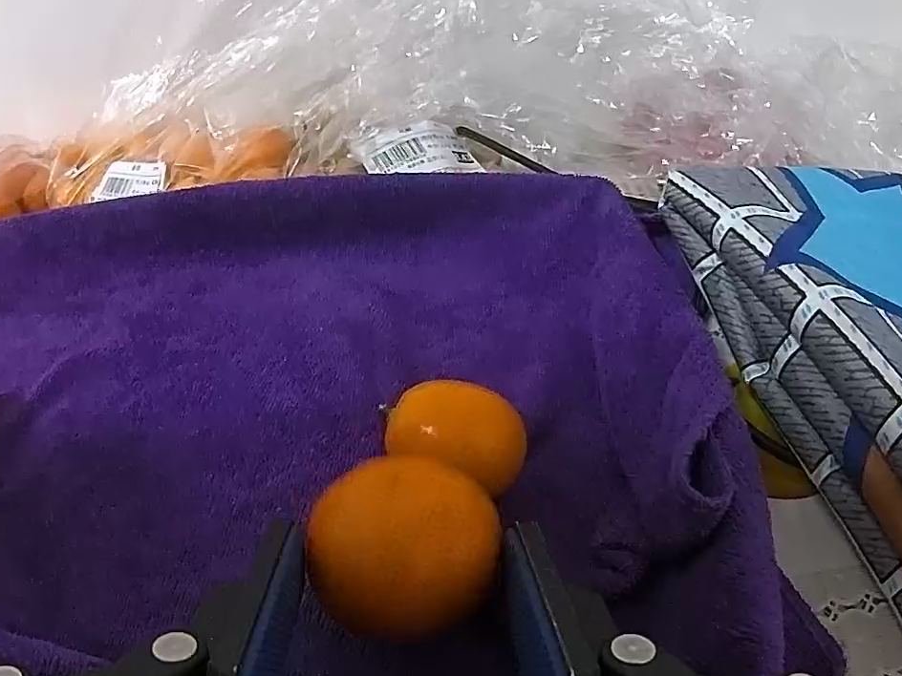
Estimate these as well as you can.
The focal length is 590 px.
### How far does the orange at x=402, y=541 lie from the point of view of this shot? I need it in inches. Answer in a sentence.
The orange at x=402, y=541 is at a depth of 4.2 inches.

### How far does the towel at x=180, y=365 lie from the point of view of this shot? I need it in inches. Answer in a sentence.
The towel at x=180, y=365 is at a depth of 8.1 inches.

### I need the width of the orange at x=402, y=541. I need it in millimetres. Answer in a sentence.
The real width of the orange at x=402, y=541 is roughly 37 millimetres.

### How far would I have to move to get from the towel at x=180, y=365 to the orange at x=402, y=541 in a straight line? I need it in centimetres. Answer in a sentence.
The 3D distance between the towel at x=180, y=365 and the orange at x=402, y=541 comes to 13.5 centimetres.

